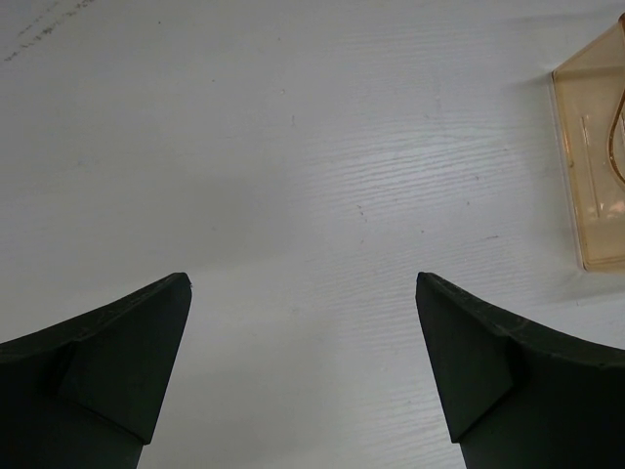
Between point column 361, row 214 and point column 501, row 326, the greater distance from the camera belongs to point column 361, row 214.
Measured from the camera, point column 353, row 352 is 0.26 metres away.
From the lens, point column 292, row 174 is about 0.26 metres away.
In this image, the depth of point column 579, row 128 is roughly 0.29 metres.
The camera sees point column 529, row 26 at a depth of 0.29 metres.
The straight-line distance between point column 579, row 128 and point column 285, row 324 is 0.26 metres.
